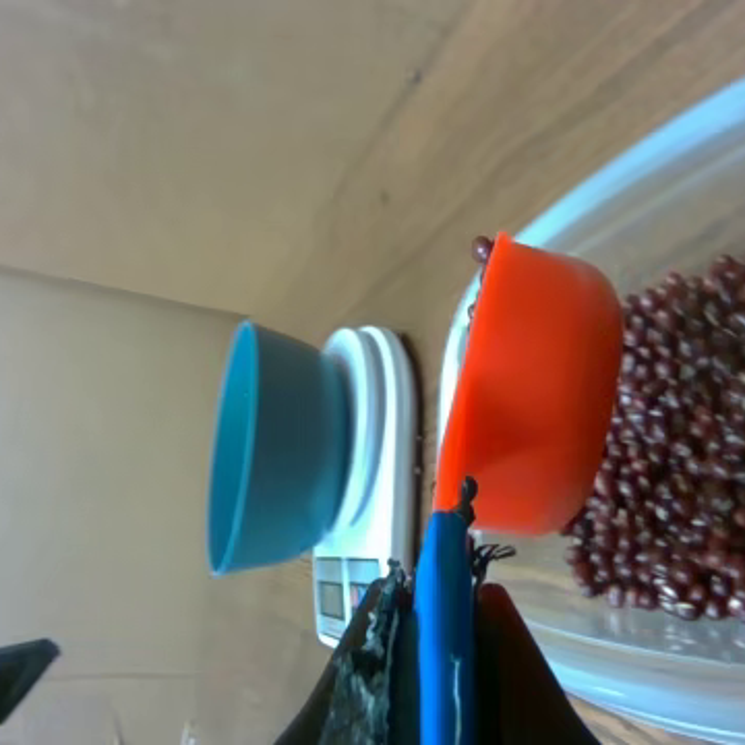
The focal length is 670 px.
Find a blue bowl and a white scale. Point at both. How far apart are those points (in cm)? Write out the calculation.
Blue bowl: pixel (284, 406), depth ~ 38.6 cm
White scale: pixel (371, 534), depth ~ 41.0 cm
Gap in the image plane ~ 9.2 cm
Depth gap = 41.0 - 38.6 = 2.4 cm
Total distance = sqrt(gap in the image plane**2 + depth gap**2) = sqrt(9.2**2 + 2.4**2) = 9.5 cm
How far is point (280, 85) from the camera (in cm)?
56.7
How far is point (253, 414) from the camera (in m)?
0.373
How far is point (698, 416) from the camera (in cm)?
18.0
